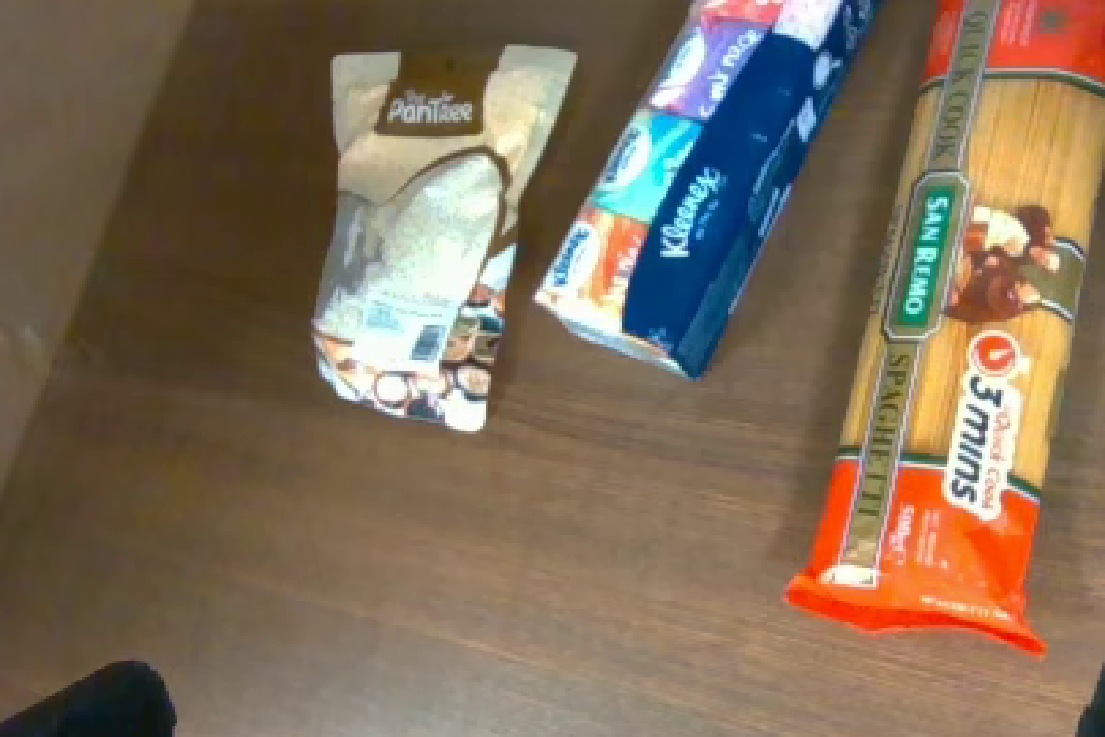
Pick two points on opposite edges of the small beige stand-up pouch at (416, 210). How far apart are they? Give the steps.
Physical span: about 21.1 cm
Edges: (367, 405), (457, 50)
Span in pixels = sqrt((457 - 367)^2 + (405 - 50)^2) = 366 px
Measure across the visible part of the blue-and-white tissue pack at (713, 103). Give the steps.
Physical span: about 7.9 cm
Edges: (657, 77), (808, 148)
Span in pixels = sqrt((808 - 657)^2 + (148 - 77)^2) = 167 px
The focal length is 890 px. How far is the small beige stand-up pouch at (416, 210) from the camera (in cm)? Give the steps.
Distance = focal length * physical span / span in pixels = 890 * 21.1 / 366 = 51.3 cm
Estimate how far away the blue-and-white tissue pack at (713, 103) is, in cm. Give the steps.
Distance = focal length * physical span / span in pixels = 890 * 7.9 / 167 = 42.1 cm
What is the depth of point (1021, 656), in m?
0.351
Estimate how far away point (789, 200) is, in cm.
43.8
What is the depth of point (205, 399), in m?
0.522
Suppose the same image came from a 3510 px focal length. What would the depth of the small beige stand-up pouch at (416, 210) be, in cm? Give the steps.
Distance = focal length * physical span / span in pixels = 3510 * 21.1 / 366 = 202.4 cm
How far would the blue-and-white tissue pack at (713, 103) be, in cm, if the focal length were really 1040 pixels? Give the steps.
Distance = focal length * physical span / span in pixels = 1040 * 7.9 / 167 = 49.2 cm
